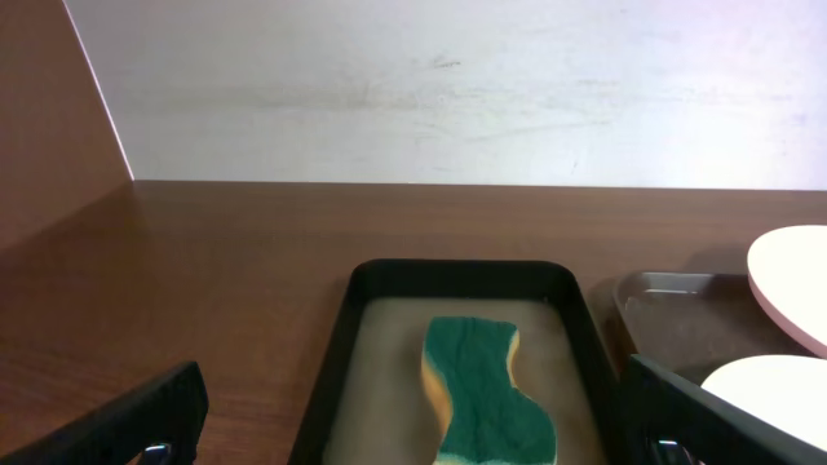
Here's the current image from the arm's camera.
[request] If we want the gripper closer to the small dark tray at (538, 282), do we nudge it right or left?
[reply] right
[request] For the gripper to distance itself from the sponge at (495, 425), does it need to move left or right?
[reply] left
[request] to bring the small dark tray at (538, 282) to the sponge at (495, 425), closer to camera or farther from camera?
[reply] closer
[request] I need the image direction: is the sponge at (495, 425) up or down from the small dark tray at (538, 282) in this shot?
[reply] down
